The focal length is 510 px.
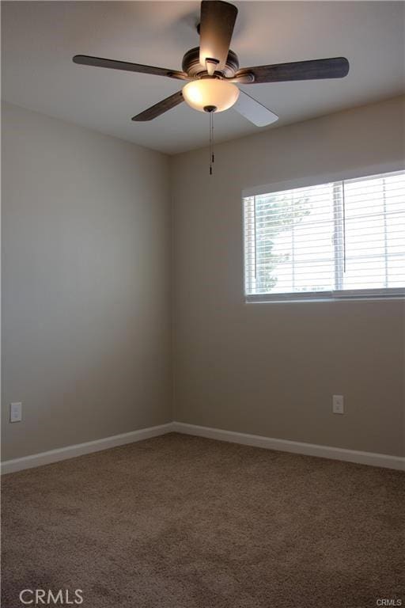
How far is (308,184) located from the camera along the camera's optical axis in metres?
3.63

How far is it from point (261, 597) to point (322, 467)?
161cm

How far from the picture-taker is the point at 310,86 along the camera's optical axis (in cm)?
305

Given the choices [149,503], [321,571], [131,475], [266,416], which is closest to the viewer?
[321,571]

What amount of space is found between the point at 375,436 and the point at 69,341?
2183 mm

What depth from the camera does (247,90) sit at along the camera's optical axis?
3082mm

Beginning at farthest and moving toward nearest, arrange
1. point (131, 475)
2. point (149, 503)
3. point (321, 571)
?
point (131, 475) > point (149, 503) > point (321, 571)

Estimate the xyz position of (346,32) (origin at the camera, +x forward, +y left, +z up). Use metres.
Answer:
(2.47, -0.70, 1.33)

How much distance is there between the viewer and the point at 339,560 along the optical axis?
2020mm

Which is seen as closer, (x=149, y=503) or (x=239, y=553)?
(x=239, y=553)

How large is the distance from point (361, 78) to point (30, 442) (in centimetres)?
306

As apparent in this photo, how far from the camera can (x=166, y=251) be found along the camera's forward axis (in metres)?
4.43

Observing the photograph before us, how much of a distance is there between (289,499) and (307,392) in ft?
3.43

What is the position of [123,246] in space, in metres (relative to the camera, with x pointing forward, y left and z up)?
(4.05, 0.63, 0.46)

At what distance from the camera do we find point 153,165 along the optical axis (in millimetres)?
4328

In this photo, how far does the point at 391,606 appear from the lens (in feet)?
5.56

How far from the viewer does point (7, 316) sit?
3.24m

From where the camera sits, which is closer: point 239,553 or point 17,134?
point 239,553

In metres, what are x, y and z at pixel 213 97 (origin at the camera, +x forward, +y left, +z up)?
(2.20, -0.05, 0.89)

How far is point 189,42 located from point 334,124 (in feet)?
4.52

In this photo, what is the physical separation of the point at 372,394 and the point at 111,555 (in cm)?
198

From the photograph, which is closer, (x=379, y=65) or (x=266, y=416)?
(x=379, y=65)

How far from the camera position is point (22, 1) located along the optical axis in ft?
7.25
